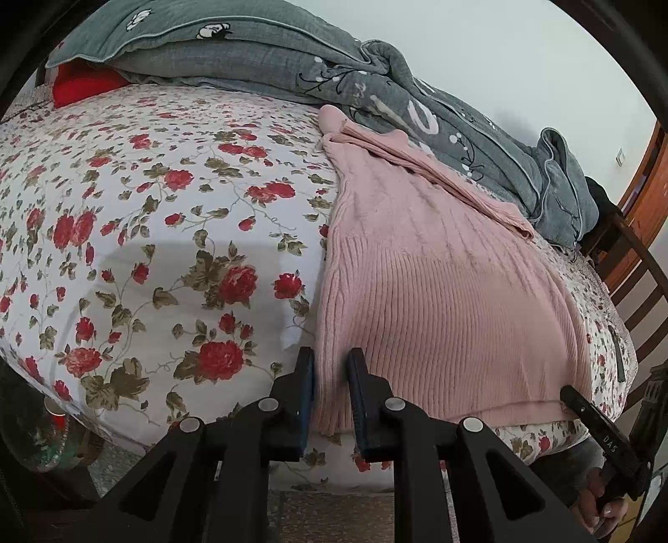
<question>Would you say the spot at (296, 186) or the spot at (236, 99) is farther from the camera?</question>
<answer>the spot at (236, 99)</answer>
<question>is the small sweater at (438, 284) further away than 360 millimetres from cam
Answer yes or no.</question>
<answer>no</answer>
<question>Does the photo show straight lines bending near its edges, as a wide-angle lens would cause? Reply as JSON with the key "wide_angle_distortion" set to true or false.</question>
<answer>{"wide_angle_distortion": true}</answer>
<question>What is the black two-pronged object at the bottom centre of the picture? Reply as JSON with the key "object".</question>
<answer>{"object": "gripper"}</answer>
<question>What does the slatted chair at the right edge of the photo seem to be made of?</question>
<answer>It seems to be made of wood.</answer>
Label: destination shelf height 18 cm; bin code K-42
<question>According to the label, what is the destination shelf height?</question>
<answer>The destination shelf height is 18 cm.</answer>
